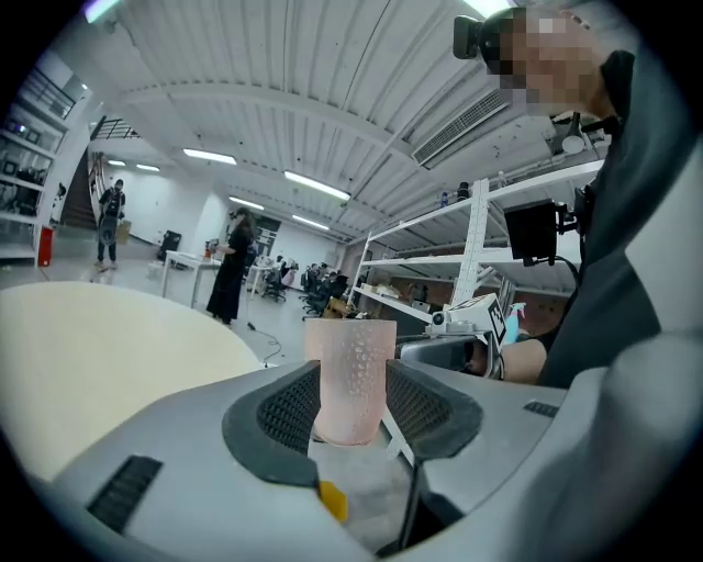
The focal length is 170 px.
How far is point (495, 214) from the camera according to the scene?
1.003m

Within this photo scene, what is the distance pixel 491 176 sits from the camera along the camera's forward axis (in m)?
1.304

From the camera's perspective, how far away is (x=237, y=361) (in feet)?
1.396

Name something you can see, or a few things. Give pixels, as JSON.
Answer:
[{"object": "table", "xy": [88, 340]}, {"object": "cup", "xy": [353, 373]}]

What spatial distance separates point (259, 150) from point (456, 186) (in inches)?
135.06

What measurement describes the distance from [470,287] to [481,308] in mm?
831

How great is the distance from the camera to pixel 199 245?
3.808 m

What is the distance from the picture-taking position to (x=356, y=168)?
8.315ft

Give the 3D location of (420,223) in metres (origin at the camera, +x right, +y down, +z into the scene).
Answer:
(0.696, -0.584, 1.594)

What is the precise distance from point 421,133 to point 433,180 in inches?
34.32

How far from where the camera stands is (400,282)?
2.612 metres

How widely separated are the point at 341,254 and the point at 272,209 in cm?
263.2

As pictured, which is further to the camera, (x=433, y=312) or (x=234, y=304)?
(x=234, y=304)

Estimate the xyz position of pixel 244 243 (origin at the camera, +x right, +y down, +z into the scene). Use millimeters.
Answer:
(-1362, -462, 1848)

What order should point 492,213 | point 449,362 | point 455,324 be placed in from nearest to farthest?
point 449,362
point 455,324
point 492,213

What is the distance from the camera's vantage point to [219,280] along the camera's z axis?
5.902ft

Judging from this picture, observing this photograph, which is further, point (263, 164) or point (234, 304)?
point (263, 164)

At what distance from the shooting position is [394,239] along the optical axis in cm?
238.0
